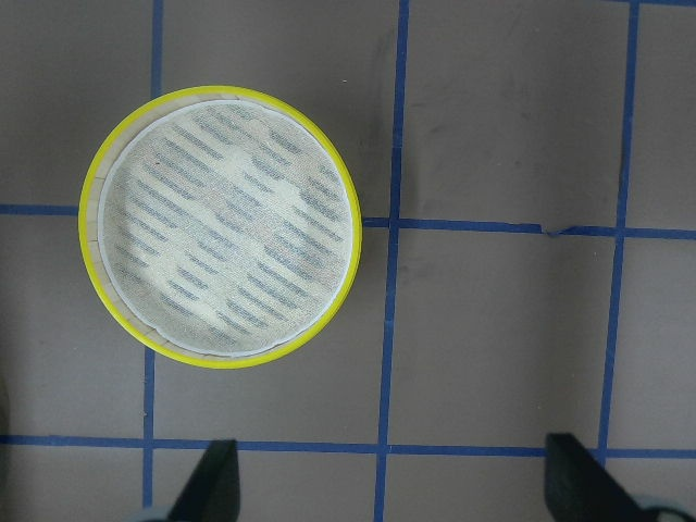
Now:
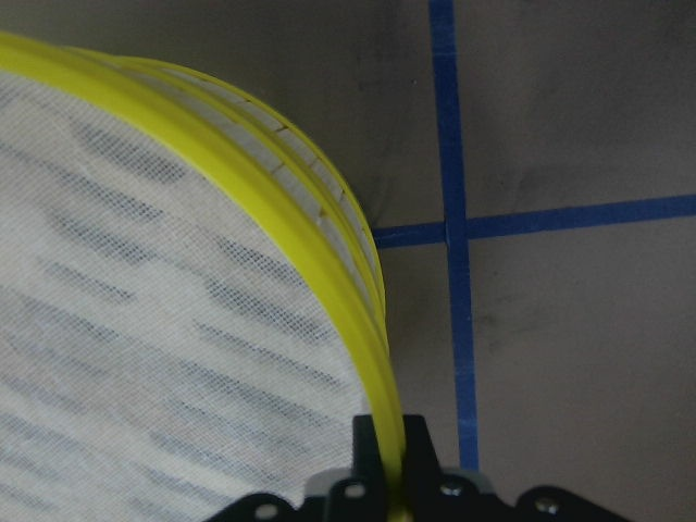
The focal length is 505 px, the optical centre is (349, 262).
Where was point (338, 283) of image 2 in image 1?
[356, 194]
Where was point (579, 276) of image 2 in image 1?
[447, 253]
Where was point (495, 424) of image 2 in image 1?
[403, 325]
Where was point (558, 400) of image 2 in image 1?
[434, 316]
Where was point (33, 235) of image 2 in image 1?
[246, 175]
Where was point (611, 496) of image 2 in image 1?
[458, 376]
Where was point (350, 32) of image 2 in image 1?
[360, 132]
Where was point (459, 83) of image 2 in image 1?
[402, 159]
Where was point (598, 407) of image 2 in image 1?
[453, 322]
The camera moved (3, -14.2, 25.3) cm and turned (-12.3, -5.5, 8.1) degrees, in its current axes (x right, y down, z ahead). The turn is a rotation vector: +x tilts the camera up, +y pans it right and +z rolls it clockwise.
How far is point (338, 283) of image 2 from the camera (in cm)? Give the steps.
Same point in image 1: (356, 194)
Lens distortion: small
With the camera's turn undone = (356, 194) rotated by (12.3, 5.5, -8.1) degrees = (388, 74)
Parallax in y = 74 - 283 = -209 px
Pixels from centre = 74 - 262 = -188 px
Depth = (focal length * move down - pixels from centre * move ahead) / parallax = (505 * (-14.2) - (-188) * 25.3) / (-209) = (-7171 - (-4756.4)) / (-209) = -2414.6 / (-209) = 11.6 cm
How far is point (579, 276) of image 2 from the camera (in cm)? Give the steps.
Same point in image 1: (447, 253)
Lens distortion: small
With the camera's turn undone = (447, 253) rotated by (12.3, 5.5, -8.1) degrees = (492, 123)
Parallax in y = 123 - 276 = -153 px
Pixels from centre = 123 - 262 = -139 px
Depth = (focal length * move down - pixels from centre * move ahead) / parallax = (505 * (-14.2) - (-139) * 25.3) / (-153) = (-7171 - (-3516.7)) / (-153) = -3654.3 / (-153) = 23.9 cm
